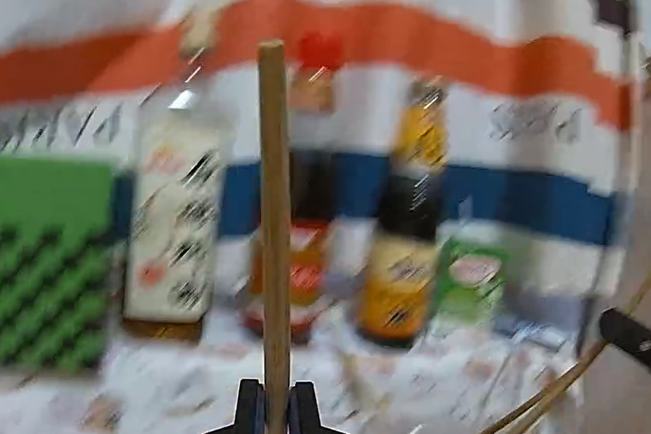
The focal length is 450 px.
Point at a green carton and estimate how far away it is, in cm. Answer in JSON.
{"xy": [474, 287], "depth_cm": 41.1}
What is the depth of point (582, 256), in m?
0.373
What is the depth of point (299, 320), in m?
0.362
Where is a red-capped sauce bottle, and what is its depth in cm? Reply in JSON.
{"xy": [310, 198], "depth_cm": 34.8}
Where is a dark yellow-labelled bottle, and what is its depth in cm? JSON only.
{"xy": [408, 227], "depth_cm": 36.6}
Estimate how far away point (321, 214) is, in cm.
35.3
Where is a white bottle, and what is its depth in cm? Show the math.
Pixel: (173, 214)
Opposite edges: (136, 171), (223, 179)
Apparent span = sqrt((223 - 136)^2 + (179 - 171)^2) = 87 px
True span: about 6.3 cm
Distance = focal length * true span / apparent span = 450 * 6.3 / 87 = 32.6 cm
